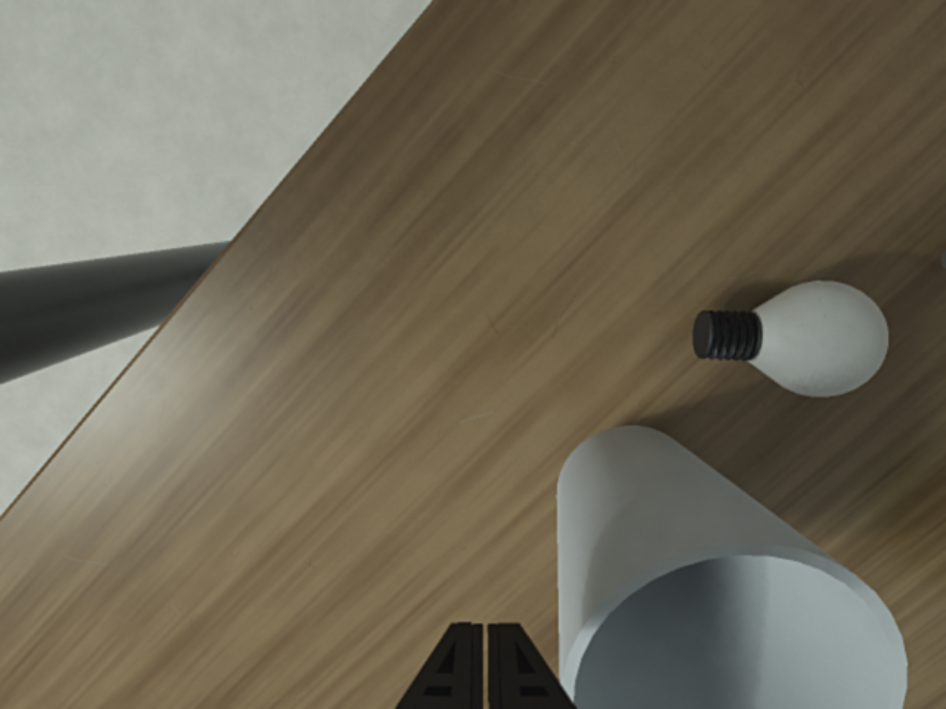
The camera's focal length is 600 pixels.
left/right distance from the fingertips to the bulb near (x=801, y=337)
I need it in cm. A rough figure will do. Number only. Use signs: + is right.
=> +10
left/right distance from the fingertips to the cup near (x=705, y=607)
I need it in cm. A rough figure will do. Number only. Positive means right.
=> +7
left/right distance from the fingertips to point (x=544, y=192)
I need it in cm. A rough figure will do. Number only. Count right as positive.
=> +2
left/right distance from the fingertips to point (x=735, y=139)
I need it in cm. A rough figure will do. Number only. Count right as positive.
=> +8
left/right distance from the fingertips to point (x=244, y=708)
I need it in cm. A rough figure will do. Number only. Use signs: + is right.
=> -10
